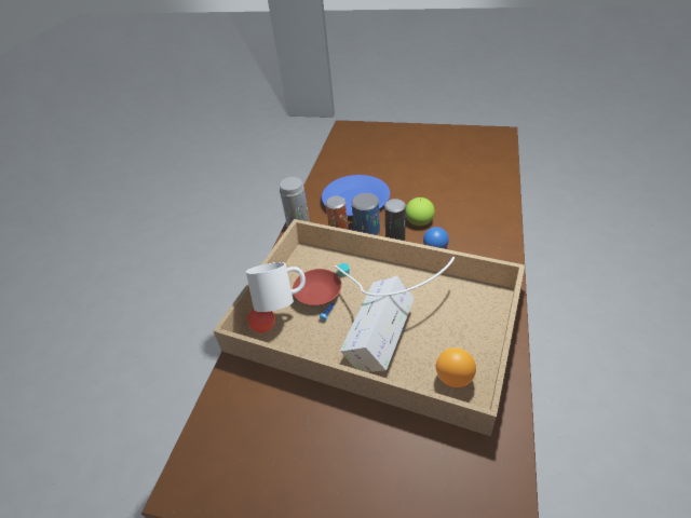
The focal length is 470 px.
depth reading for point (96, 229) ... 2.61 m
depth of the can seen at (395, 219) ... 1.21 m
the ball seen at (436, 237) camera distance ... 1.21 m
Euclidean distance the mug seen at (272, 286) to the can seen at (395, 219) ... 0.37 m
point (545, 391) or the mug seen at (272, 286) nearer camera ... the mug seen at (272, 286)
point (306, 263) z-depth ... 1.26 m
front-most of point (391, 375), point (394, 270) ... point (391, 375)
